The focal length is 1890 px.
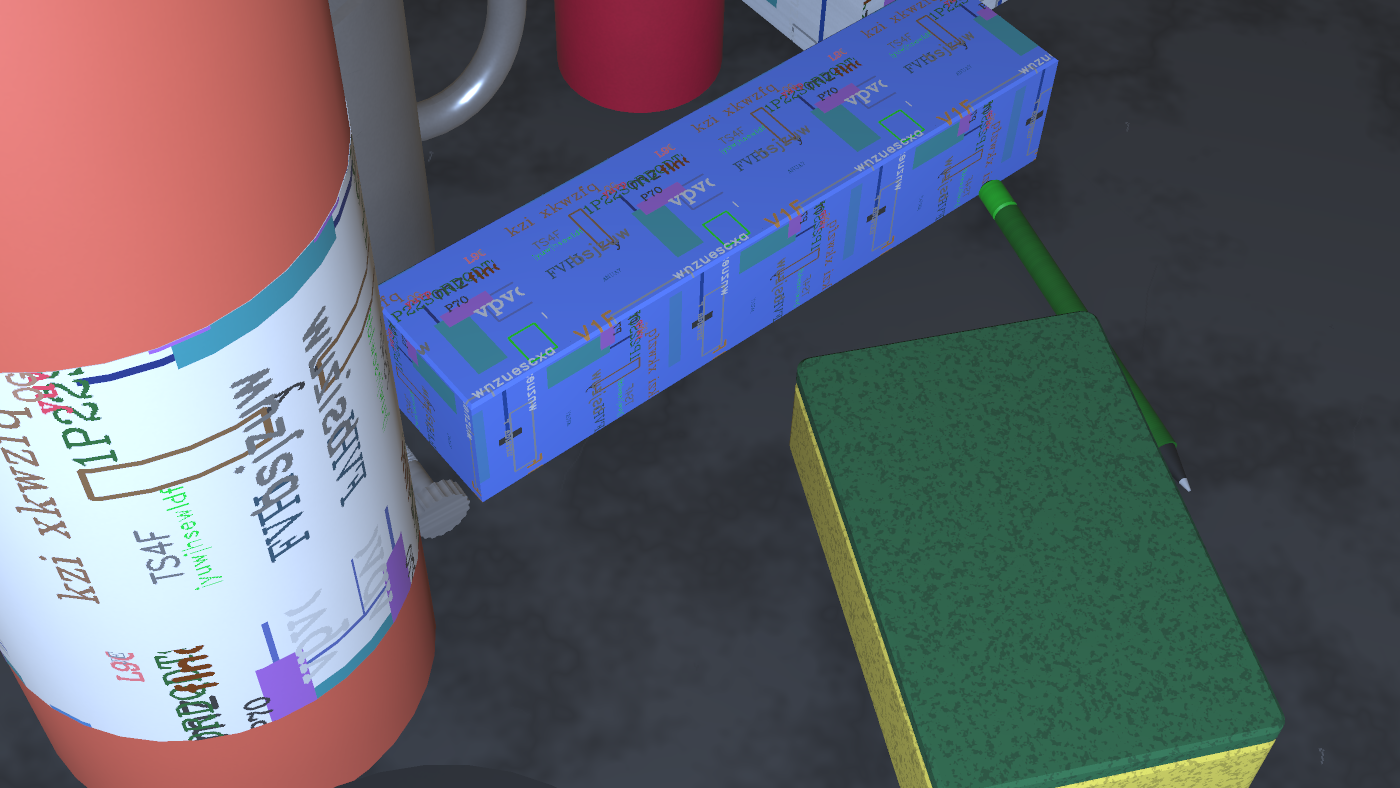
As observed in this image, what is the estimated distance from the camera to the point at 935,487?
1.357 feet

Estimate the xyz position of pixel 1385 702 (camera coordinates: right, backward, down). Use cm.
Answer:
(15.3, -42.1, 6.9)

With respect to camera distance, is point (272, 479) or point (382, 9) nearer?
point (272, 479)

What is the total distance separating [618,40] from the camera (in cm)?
50.7

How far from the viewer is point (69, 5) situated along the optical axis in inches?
8.93

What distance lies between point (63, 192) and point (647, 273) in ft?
0.681

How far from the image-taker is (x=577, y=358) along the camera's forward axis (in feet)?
1.420

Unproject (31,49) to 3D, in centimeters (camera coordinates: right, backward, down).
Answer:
(-8.1, -22.9, -4.2)

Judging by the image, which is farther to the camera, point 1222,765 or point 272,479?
point 1222,765

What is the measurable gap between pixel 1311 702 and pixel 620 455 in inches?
6.62

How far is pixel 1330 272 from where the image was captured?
0.498m

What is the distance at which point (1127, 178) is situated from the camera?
0.517 m

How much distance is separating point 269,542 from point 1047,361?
0.193 m

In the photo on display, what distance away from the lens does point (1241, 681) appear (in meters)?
0.386

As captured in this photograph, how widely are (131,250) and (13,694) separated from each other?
19.0 centimetres

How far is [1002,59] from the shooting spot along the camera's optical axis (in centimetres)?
49.0

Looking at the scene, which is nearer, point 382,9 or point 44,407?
point 44,407
